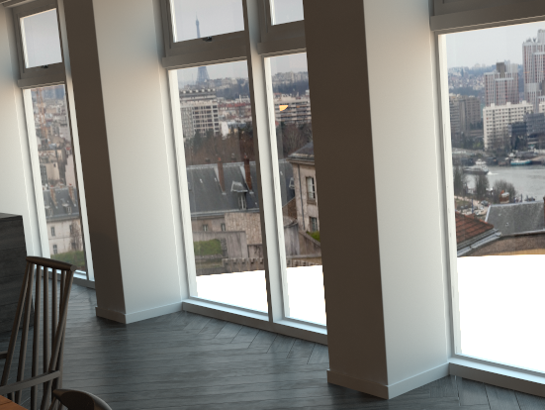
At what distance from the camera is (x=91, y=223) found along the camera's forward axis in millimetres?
6668

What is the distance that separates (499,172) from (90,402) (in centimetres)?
242

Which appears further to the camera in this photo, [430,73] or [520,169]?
[430,73]

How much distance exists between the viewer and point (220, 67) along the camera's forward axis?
600 centimetres

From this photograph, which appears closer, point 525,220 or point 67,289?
point 67,289

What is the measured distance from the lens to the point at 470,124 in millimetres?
4173

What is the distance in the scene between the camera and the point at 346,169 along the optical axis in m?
4.19

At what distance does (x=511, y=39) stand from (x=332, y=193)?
3.94 feet

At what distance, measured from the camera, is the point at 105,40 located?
6241 millimetres

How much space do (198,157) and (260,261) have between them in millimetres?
997

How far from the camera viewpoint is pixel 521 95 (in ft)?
12.7

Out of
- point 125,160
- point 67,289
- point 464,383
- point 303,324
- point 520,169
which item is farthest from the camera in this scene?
point 125,160

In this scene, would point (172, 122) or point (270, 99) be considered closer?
point (270, 99)

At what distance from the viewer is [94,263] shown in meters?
6.72

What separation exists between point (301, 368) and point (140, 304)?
201 centimetres

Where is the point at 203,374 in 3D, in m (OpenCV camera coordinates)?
(-0.37, 0.98, 4.93)

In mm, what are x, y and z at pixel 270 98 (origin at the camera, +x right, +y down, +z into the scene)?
(2, -698, 5561)

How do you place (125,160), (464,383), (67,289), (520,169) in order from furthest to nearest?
(125,160), (464,383), (520,169), (67,289)

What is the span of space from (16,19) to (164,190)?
319 cm

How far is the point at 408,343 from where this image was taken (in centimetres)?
421

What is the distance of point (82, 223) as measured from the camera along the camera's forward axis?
7.92 metres

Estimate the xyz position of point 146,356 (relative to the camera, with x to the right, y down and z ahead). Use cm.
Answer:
(-75, 95, 547)

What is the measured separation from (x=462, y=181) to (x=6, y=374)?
234 cm
